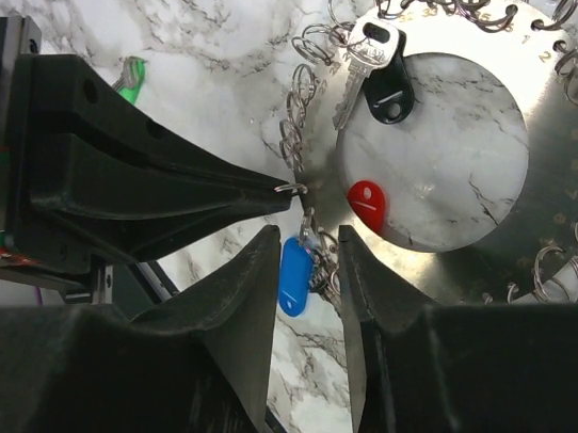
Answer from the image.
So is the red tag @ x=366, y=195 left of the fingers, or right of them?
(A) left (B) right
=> (B) right
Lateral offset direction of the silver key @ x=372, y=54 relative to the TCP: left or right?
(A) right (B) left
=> (A) right
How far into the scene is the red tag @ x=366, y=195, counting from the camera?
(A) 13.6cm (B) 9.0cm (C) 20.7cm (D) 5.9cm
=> (C) 20.7cm
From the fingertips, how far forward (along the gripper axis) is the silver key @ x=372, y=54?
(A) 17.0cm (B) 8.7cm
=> (B) 8.7cm
